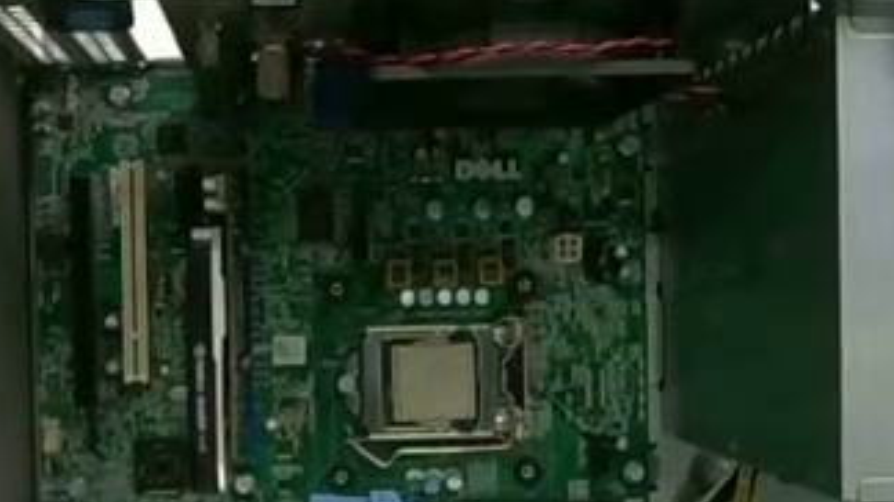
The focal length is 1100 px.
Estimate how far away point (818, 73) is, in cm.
30.7
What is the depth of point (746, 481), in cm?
42.2
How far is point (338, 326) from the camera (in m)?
0.434
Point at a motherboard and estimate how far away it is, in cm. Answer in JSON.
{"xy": [299, 302], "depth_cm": 43.4}
